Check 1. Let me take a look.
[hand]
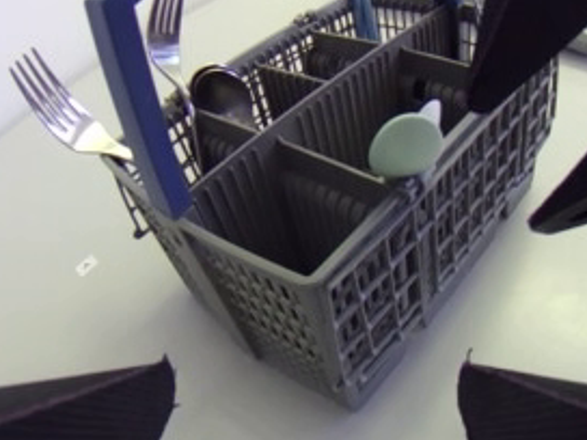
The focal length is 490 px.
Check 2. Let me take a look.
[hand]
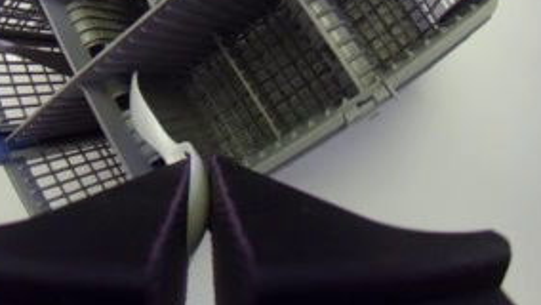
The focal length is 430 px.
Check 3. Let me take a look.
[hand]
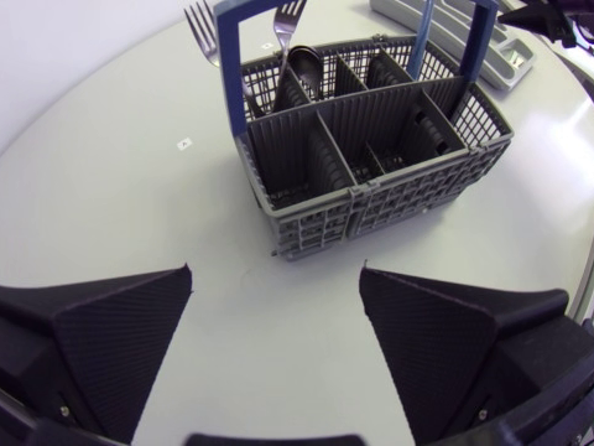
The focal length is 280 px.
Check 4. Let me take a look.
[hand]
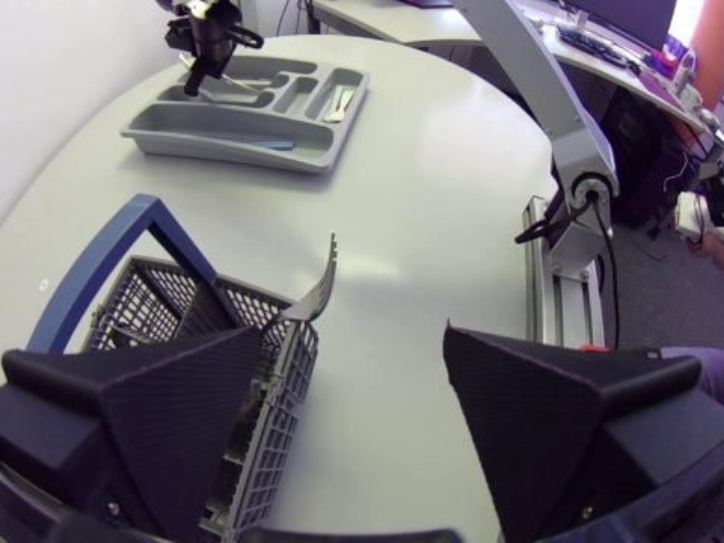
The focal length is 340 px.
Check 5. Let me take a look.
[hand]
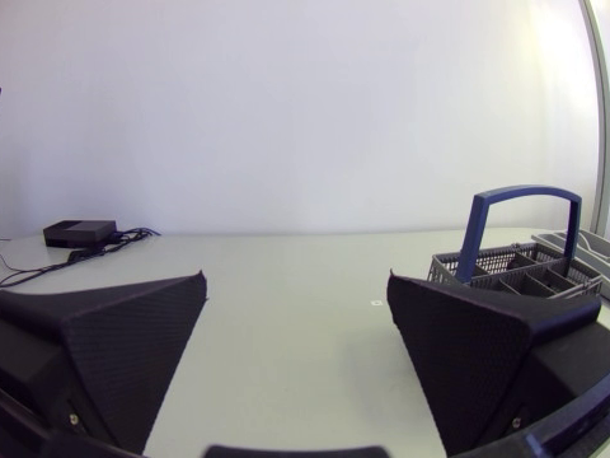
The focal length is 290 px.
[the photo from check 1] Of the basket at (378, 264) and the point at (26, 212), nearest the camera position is the basket at (378, 264).
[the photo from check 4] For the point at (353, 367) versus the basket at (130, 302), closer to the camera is the basket at (130, 302).
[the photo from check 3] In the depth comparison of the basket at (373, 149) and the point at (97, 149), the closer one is the basket at (373, 149).
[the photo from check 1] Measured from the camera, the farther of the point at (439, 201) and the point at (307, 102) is the point at (307, 102).
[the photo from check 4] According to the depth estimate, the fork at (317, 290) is 8.0 in from the camera.
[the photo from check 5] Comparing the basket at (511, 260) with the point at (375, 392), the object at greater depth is the basket at (511, 260).
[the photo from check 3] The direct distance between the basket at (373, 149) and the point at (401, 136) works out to 1.3 in.
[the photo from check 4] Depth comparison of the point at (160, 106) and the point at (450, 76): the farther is the point at (450, 76).
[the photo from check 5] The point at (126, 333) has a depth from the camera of 1.9 in.
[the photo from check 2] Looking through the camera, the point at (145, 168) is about 7.5 in away.
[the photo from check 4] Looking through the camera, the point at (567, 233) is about 12.1 in away.
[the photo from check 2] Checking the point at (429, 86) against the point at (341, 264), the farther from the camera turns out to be the point at (429, 86).
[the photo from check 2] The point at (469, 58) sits 9.4 in from the camera.
